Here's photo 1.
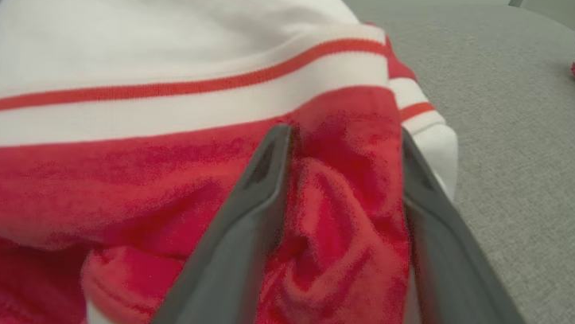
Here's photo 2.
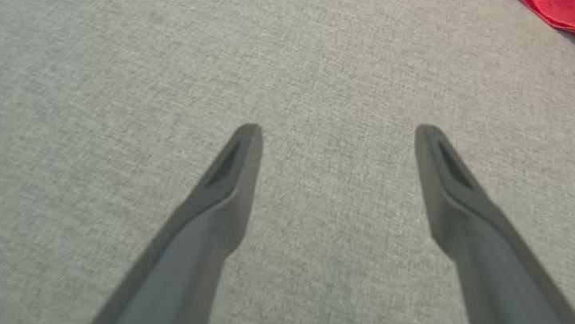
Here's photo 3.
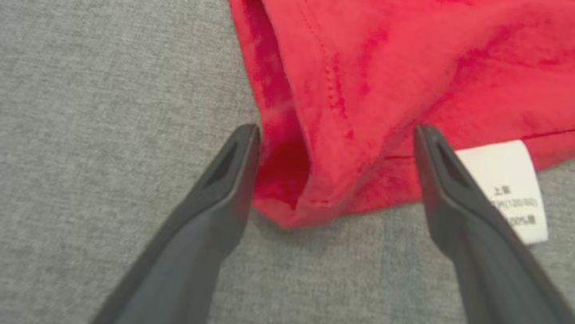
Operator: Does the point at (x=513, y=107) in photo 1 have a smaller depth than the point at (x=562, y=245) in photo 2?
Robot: no
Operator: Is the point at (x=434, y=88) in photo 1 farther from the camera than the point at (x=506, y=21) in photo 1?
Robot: no
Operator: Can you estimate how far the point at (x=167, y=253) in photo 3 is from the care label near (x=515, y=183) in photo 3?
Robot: 97 millimeters
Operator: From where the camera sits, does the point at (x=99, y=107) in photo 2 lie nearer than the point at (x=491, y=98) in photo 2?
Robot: yes
